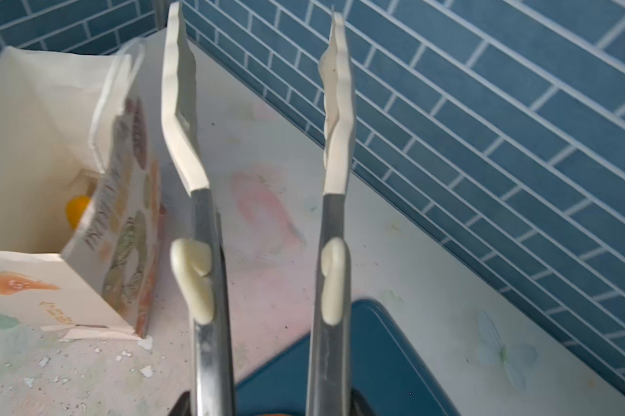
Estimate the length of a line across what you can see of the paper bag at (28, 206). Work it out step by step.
Real size ≈ 24.1 cm
Edge pixels: (14, 316), (50, 52)
Apparent size = √((50 - 14)² + (316 - 52)²) = 266 px
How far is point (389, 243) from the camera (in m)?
0.595
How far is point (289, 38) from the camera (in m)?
0.603
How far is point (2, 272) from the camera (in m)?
0.246
